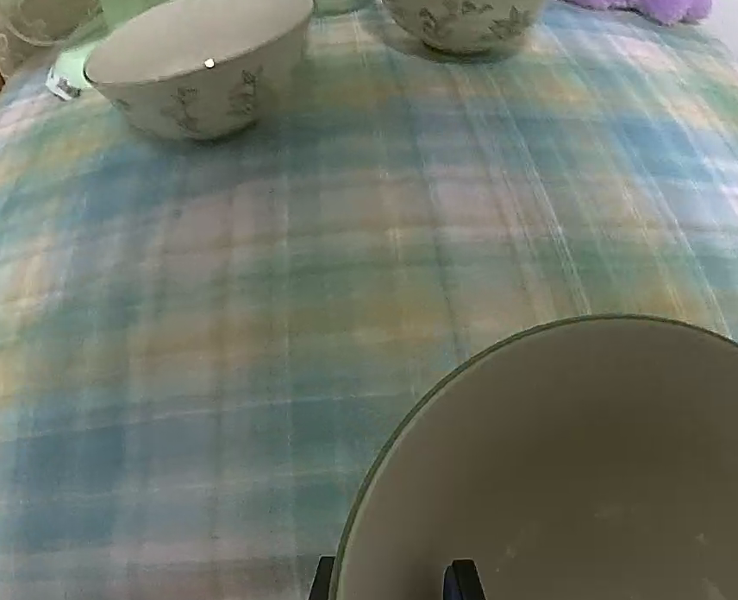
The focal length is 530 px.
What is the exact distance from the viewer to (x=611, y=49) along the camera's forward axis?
0.380 m

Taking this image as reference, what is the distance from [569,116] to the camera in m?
0.311

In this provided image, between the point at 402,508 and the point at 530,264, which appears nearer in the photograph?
the point at 402,508

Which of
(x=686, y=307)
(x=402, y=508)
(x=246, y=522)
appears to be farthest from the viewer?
(x=686, y=307)

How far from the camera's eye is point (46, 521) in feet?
0.568

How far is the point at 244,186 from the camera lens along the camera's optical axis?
274mm

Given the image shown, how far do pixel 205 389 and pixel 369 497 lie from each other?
0.131 metres

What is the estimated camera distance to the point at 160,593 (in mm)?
158

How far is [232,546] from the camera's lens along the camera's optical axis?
168 mm

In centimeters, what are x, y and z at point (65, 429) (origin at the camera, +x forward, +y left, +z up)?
(19.7, 13.1, -4.8)

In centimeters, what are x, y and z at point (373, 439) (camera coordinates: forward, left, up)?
(19.0, -0.2, -5.1)

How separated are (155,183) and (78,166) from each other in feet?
0.246

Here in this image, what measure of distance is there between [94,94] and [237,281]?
259 mm

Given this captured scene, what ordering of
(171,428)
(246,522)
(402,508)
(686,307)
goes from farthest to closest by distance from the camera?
(686,307), (171,428), (246,522), (402,508)

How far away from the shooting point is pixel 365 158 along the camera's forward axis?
0.282 metres

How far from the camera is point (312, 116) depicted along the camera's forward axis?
30.9 centimetres

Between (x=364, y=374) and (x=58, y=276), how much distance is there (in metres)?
0.174

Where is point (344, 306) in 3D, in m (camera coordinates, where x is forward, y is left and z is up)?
(0.225, 0.010, -0.002)

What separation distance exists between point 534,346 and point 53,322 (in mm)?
226

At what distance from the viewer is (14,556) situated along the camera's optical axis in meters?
0.164

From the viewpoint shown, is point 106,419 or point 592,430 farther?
point 106,419

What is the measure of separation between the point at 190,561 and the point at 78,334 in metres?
0.123

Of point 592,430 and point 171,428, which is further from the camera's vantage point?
point 171,428
